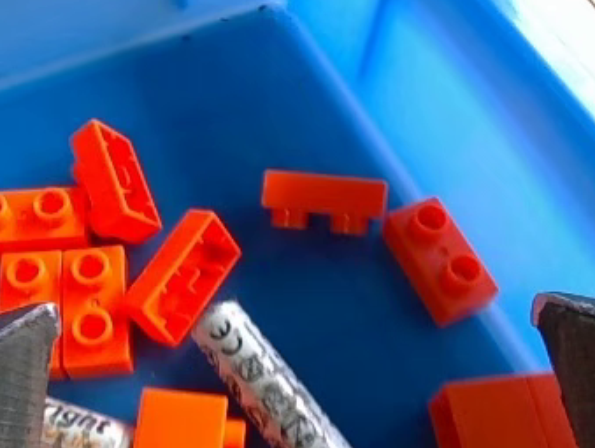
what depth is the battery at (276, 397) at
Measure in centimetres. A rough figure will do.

14 cm.

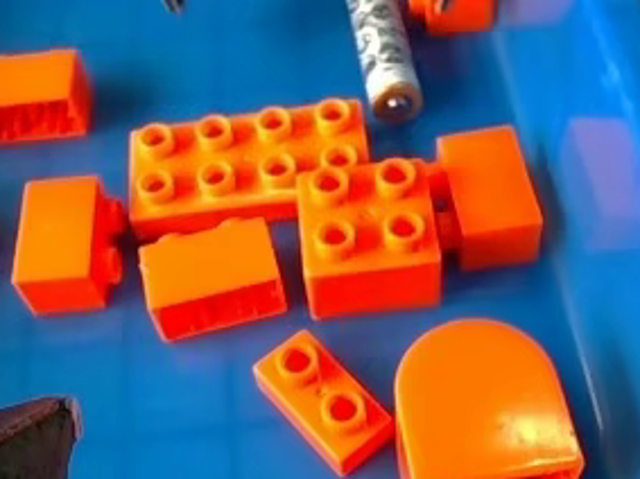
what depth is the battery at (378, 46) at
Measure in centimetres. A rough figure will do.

23 cm.

